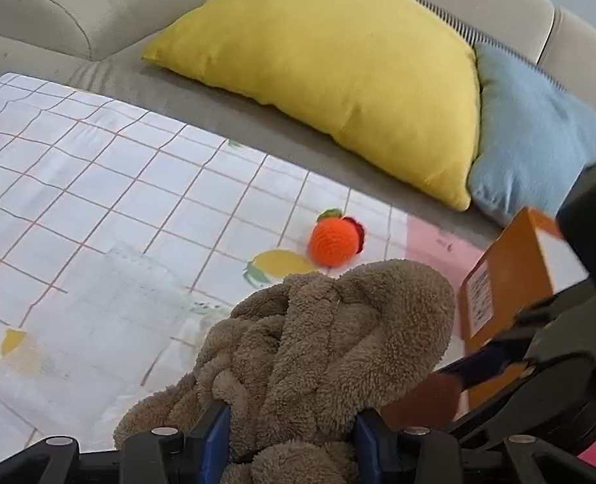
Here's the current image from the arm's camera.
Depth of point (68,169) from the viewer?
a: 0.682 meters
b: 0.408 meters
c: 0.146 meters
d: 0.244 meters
b: 0.408 meters
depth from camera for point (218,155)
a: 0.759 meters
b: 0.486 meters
b: 0.486 meters
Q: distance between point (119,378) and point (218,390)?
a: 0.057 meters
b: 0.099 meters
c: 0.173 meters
c: 0.173 meters
